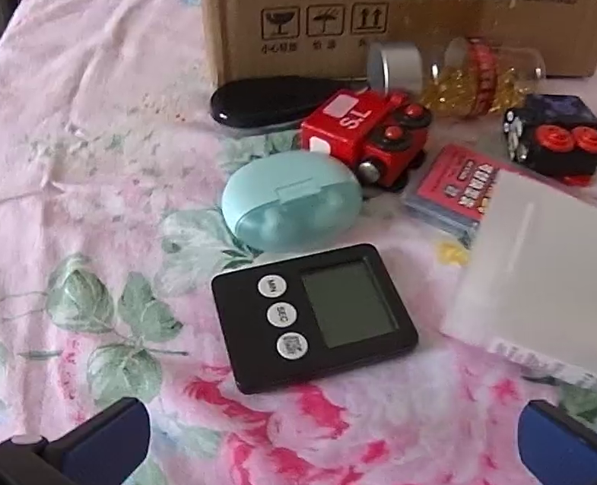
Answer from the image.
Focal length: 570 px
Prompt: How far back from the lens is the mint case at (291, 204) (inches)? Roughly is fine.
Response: 9

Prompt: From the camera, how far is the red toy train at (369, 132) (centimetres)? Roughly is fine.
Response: 25

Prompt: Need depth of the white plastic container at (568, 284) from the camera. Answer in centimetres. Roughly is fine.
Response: 17

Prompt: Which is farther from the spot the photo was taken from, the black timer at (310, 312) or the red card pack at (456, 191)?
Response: red card pack

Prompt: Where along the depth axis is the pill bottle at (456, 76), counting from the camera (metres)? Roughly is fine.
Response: 0.28

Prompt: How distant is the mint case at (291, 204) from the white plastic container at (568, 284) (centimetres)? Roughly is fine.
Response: 11

